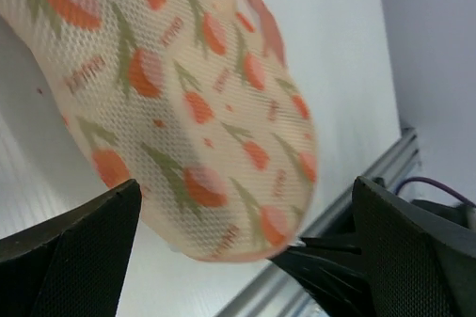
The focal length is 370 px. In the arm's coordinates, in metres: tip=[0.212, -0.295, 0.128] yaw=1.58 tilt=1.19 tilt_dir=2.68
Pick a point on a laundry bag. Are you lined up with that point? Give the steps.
Laundry bag: at (173, 98)
Spot straight below the gripper: (154, 184)
Offset right in the picture ≈ 0.014 m
Offset up in the picture ≈ 0.048 m
Picture right, in the arm's axes = (cos(yaw), sin(yaw)) = (cos(1.58), sin(1.58)) = (-0.009, 1.000)
Picture up, in the arm's axes = (-sin(yaw), cos(yaw)) = (-1.000, -0.009)
Move = offset right * picture right + offset up * picture up = 0.014 * (-0.009, 1.000) + 0.048 * (-1.000, -0.009) = (-0.048, 0.014) m
New position = tip + move = (0.212, -0.295) + (-0.048, 0.014) = (0.164, -0.281) m
Distance to move = sqrt((-0.048)^2 + 0.014^2) = 0.050 m
Lined up (within 0.02 m)? 0.050 >= 0.02, so no
